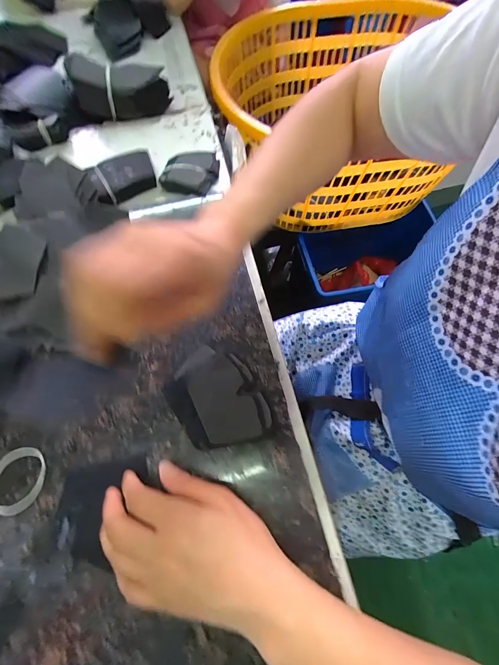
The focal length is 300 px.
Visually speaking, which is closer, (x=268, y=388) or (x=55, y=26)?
(x=268, y=388)

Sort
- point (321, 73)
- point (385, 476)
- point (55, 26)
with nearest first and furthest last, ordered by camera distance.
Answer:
point (385, 476) → point (55, 26) → point (321, 73)

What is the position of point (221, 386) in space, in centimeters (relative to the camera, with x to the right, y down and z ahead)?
(-2.9, 5.5, 30.7)

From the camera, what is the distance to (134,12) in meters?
0.59

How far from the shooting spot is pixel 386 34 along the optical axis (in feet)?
2.35

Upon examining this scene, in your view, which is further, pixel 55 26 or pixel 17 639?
pixel 55 26

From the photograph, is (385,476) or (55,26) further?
(55,26)

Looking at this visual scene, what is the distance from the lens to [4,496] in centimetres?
27.7

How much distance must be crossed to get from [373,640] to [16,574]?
11.22 inches

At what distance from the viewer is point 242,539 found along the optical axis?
0.21 m

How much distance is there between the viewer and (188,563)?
0.21 meters

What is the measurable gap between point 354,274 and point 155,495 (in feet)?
3.24

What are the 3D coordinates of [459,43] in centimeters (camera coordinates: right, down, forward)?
(14.5, -20.0, 20.9)

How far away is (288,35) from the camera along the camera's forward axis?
71.8 centimetres

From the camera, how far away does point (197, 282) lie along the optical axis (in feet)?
0.69

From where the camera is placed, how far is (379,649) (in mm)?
189

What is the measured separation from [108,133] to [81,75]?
7.8 cm

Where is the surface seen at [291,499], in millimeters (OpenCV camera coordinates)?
(40, 156, 281)

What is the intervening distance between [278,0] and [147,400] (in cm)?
108.4

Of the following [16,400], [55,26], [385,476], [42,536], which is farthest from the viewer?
[55,26]

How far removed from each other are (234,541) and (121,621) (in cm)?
12.9

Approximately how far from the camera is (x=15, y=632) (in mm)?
245

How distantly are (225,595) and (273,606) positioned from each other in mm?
32
